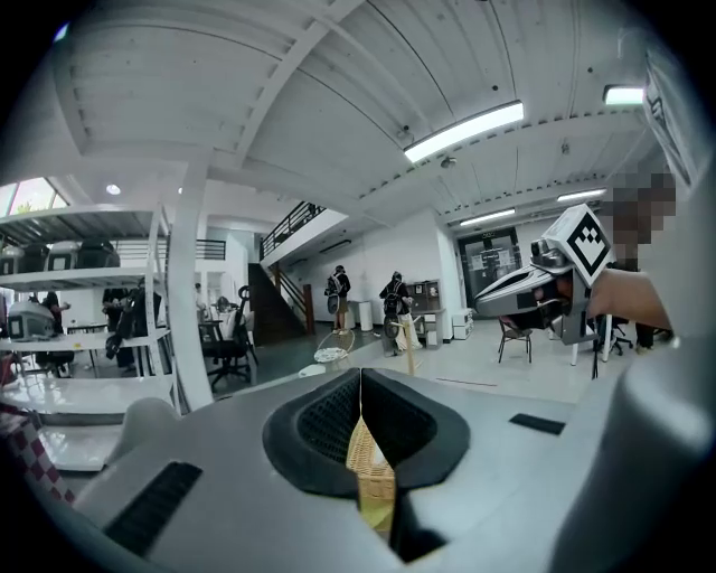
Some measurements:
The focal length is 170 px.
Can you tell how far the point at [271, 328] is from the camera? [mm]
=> 3818mm
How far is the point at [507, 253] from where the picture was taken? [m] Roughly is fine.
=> 4.07m
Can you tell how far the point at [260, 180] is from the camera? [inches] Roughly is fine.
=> 66in
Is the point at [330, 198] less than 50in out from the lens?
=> no
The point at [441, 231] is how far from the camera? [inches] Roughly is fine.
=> 136in
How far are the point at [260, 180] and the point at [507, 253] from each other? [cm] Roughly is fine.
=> 612cm
